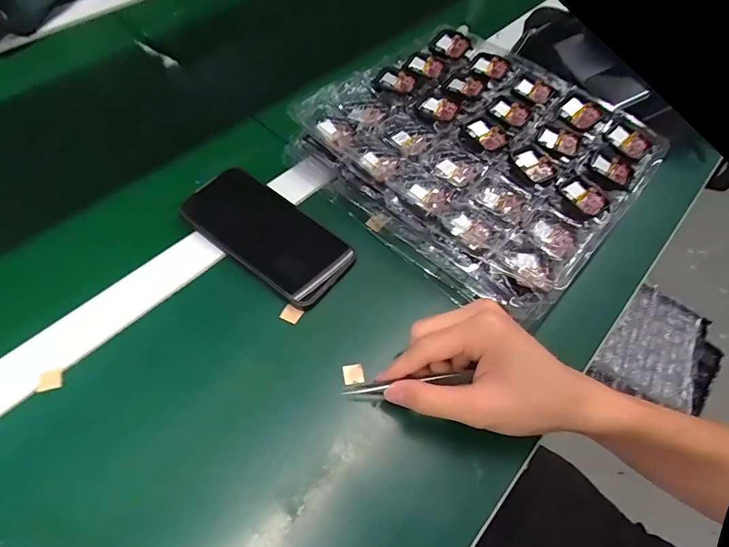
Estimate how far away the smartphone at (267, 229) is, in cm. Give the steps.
Opposite edges: (201, 186), (332, 285)
Actual size across the view: about 14.9 cm
Size in pixels = sqrt((332 - 201)^2 + (285 - 186)^2) = 164 px
Focal length: about 430 px
Distance from the camera = focal length * actual size / size in pixels = 430 * 14.9 / 164 = 39.1 cm
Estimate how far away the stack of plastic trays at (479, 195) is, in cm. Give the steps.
Opposite edges: (305, 97), (563, 293)
Actual size across the view: about 32.7 cm
Size in pixels = sqrt((563 - 305)^2 + (293 - 97)^2) = 324 px
Distance from the camera = focal length * actual size / size in pixels = 430 * 32.7 / 324 = 43.4 cm
